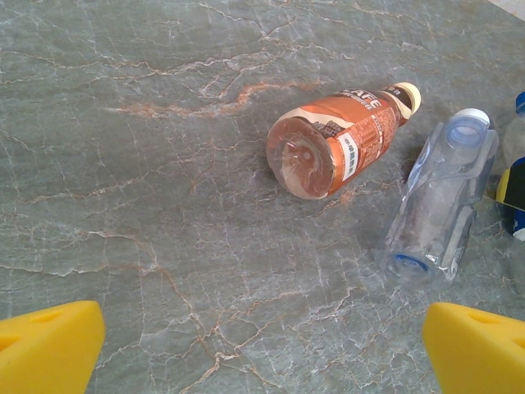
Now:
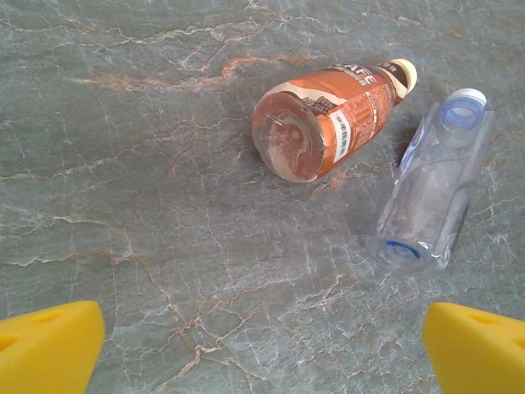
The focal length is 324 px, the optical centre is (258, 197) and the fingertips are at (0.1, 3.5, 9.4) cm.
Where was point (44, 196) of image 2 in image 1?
[81, 213]
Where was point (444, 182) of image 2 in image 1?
[450, 198]
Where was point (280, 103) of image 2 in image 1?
[292, 127]
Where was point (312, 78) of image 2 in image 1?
[321, 104]
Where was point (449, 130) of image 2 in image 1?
[454, 147]
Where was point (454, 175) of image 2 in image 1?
[460, 191]
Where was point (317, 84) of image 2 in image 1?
[326, 109]
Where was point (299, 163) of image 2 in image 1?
[310, 182]
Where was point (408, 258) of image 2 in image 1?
[417, 272]
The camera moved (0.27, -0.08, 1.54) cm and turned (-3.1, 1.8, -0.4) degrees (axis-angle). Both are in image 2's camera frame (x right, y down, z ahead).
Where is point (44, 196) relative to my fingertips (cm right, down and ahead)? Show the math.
Match in image 1: (81, 213)
Lens distortion: small
Corrected for the turn = (81, 213) rotated by (3.1, -1.8, 0.4) degrees = (68, 194)
Shift in x = 68 - 44 = 24 px
Pixels from centre = 68 - 258 = -190 px
Depth = (focal length · move right - pixels from centre · move ahead) / shift = (324 · 0.27 - (-190) · 1.54) / 24 = (87.48 - (-292.6)) / 24 = 380.08 / 24 = 15.8 cm
Right of the camera ≈ -10.6 cm
Down from the camera ≈ -0.1 cm
From the fingertips = (right, down, depth) - fingertips = (-10.6, -0.1, 15.8) - (0.1, 3.5, 9.4) = (-10.7, -3.6, 6.4) cm
Between the fingers? no
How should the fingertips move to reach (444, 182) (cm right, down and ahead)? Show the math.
Match in image 1: (450, 198)
Lens distortion: small
Corrected for the turn = (450, 198) rotated by (3.1, -1.8, 0.4) degrees = (437, 182)
Shift in x = 437 - 444 = -7 px, too small to triangulate
Estimated depth ≈ 22.4 cm
Right of the camera ≈ 13.0 cm
Down from the camera ≈ -1.1 cm
From the fingertips = (right, down, depth) - fingertips = (13.0, -1.1, 22.4) - (0.1, 3.5, 9.4) = (12.9, -4.6, 13.0) cm
Between the fingers? no
